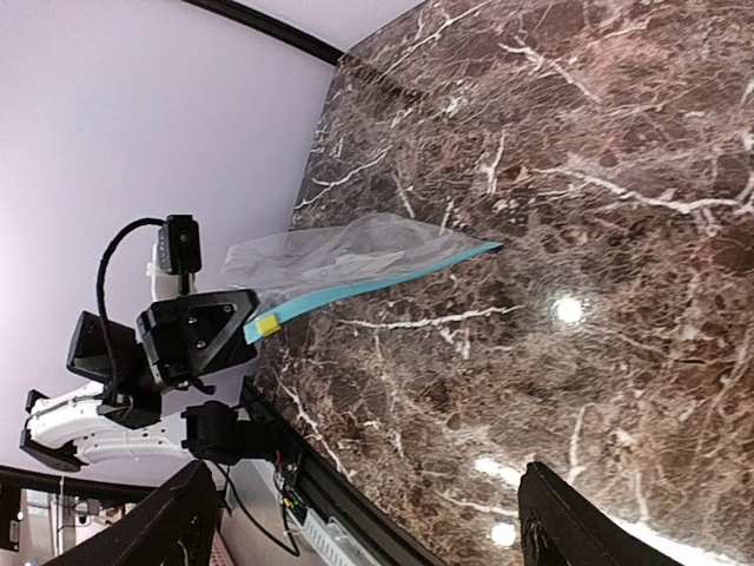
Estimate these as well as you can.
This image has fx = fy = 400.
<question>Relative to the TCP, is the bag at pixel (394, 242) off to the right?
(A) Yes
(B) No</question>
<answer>(A) Yes</answer>
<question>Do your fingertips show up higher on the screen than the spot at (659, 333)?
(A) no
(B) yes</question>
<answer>(A) no</answer>
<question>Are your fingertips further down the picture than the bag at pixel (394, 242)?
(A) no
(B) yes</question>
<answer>(B) yes</answer>
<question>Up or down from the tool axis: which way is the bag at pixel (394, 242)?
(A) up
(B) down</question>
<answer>(B) down</answer>
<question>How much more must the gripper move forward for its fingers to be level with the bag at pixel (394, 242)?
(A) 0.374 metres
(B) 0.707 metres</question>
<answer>(A) 0.374 metres</answer>
